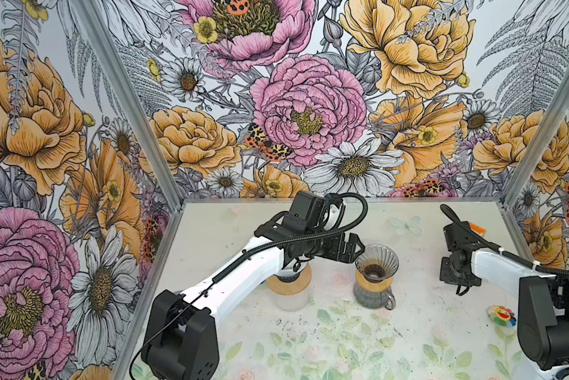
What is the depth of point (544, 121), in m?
1.026
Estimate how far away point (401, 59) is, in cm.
91.4
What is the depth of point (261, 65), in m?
0.916
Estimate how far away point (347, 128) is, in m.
1.060
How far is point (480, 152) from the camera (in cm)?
113.6
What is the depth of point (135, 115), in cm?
98.3
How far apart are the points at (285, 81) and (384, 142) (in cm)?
35.5
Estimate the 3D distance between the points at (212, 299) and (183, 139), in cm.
76.7
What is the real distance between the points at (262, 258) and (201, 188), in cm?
77.4
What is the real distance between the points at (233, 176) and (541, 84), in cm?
97.5
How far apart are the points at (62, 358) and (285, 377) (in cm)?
48.2
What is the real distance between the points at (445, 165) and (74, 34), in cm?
106.3
